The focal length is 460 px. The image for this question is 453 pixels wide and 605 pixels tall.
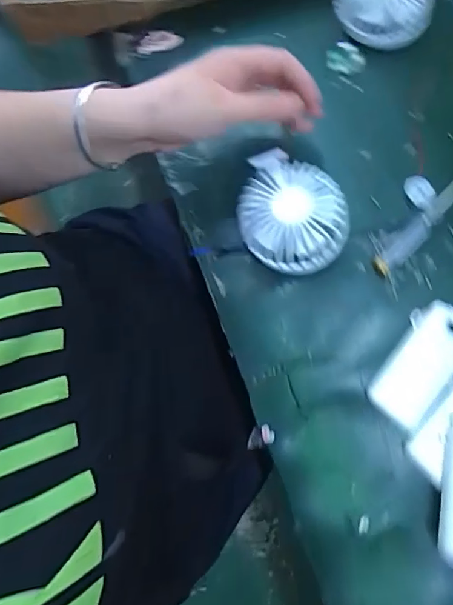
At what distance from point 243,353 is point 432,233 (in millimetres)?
189

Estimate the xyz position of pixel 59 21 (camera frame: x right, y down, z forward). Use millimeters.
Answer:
(-158, -272, 422)

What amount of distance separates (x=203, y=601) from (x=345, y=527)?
0.86m

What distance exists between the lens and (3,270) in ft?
0.89

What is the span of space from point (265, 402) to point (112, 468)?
13.6cm

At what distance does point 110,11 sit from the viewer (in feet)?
1.36

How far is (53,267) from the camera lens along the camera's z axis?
0.958 ft

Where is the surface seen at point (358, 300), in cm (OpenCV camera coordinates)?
(11.4, -0.5, 38.1)

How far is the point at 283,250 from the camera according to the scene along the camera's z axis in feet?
1.20

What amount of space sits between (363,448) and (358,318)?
0.316 feet

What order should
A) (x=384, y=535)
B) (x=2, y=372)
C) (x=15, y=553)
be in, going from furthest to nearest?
(x=384, y=535)
(x=2, y=372)
(x=15, y=553)

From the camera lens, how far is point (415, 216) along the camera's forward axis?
1.223 ft

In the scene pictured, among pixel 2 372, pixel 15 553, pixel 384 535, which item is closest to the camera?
pixel 15 553

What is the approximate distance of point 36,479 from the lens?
0.829ft

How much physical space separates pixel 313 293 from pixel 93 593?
0.24 metres

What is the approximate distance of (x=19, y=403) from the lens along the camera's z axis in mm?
263

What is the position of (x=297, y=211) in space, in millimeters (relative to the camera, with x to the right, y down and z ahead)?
(58, -75, 351)

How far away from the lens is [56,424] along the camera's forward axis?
269mm

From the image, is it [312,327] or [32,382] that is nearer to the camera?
[32,382]

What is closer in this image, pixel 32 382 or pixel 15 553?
pixel 15 553

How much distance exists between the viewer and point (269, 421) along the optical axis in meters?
0.38

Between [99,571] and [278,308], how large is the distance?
0.21 meters
